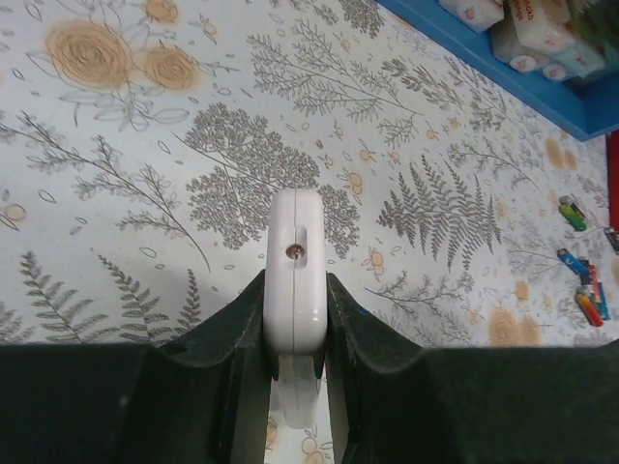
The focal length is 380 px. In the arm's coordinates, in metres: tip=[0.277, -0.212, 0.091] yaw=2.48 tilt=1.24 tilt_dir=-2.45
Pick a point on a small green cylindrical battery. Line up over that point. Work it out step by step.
Small green cylindrical battery: at (571, 215)
Where the gripper would land: (226, 301)
Offset right in the image ≈ 0.400 m
Offset up in the image ≈ 0.125 m
Image right, in the arm's axes = (cos(yaw), sin(yaw)) = (cos(2.48), sin(2.48)) = (-0.789, 0.614)
Image up, in the arm's axes = (-sin(yaw), cos(yaw)) = (-0.614, -0.789)
Move = offset right · image right + offset up · image up = 0.400 · (-0.789, 0.614) + 0.125 · (-0.614, -0.789) = (-0.392, 0.147) m
New position = tip + move = (0.277, -0.212) + (-0.392, 0.147) = (-0.115, -0.065) m
Distance to move = √((-0.392)² + 0.147²) = 0.419 m
Lined up before the move (within 0.02 m)? 0.419 ≥ 0.02, so no
